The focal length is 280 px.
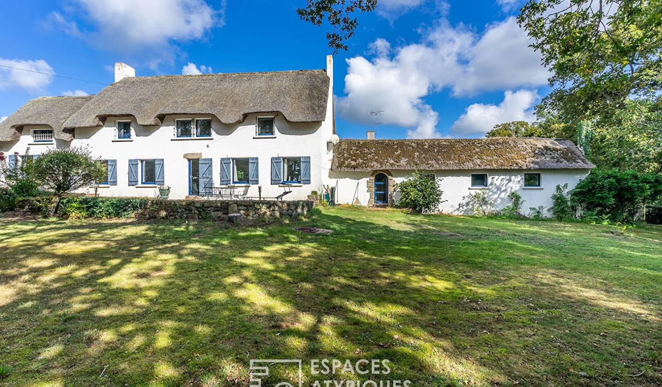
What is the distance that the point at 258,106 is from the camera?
14.5 metres

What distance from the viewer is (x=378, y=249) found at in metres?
6.61

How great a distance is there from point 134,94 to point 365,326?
1922 cm

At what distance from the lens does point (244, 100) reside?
15195 mm

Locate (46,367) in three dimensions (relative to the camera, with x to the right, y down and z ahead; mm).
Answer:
(-2439, 1494, 2391)

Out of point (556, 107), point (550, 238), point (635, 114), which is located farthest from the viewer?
point (556, 107)

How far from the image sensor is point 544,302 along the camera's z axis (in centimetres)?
384

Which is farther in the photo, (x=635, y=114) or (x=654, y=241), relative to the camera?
(x=635, y=114)

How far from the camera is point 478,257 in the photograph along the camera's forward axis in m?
6.05

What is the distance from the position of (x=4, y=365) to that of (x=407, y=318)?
383 centimetres

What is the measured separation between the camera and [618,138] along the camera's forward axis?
570 inches

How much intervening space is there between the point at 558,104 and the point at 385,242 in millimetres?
24011

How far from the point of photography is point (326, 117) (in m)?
15.3

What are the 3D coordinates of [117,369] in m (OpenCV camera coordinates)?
(-1.83, 1.51, 2.39)

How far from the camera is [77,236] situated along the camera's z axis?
23.7 ft

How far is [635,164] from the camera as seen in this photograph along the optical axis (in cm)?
1483

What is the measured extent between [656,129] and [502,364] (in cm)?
1783

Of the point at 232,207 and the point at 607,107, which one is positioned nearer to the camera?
the point at 232,207

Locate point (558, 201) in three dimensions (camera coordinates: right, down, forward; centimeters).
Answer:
(1225, 42, 1502)

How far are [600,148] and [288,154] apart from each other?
62.4 ft

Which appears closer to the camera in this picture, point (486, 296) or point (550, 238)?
point (486, 296)

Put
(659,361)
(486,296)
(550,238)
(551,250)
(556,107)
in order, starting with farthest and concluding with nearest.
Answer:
(556,107) → (550,238) → (551,250) → (486,296) → (659,361)

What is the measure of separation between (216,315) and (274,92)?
46.3ft
